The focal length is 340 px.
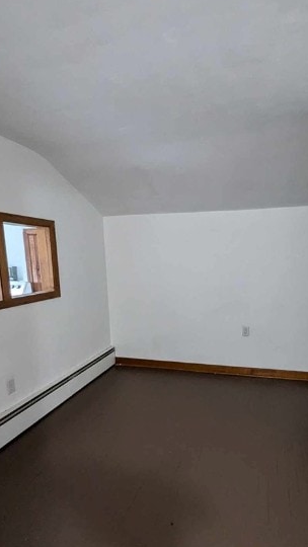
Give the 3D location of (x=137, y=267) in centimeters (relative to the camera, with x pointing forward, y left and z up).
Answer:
(385, 18, 4)

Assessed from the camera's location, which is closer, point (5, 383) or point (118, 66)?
point (118, 66)

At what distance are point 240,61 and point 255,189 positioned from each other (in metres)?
1.45

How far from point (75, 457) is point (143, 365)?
69.3 inches

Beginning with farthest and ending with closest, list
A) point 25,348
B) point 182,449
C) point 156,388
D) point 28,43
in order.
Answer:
1. point 156,388
2. point 25,348
3. point 182,449
4. point 28,43

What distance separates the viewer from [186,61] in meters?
1.69

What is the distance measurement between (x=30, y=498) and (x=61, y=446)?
518mm

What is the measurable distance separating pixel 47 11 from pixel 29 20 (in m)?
0.09

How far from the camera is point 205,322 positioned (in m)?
3.60

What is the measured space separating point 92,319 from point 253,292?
1.71 metres

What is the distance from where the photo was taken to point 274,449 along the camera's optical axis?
2.15 metres

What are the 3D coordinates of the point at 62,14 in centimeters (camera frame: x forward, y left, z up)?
(146, 34, 97)

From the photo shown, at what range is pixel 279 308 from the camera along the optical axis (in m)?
3.32

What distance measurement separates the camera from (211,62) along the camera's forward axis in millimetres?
1688

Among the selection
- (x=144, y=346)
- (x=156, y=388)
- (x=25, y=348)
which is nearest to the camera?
(x=25, y=348)

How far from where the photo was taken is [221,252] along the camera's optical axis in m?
3.49

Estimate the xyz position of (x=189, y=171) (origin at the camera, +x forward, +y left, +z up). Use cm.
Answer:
(287, -30, 81)

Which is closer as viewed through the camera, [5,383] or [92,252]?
[5,383]

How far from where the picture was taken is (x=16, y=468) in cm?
210

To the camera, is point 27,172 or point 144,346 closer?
point 27,172

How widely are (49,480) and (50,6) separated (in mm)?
2315

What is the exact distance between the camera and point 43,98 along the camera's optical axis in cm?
206

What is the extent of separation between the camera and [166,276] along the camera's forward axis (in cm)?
372
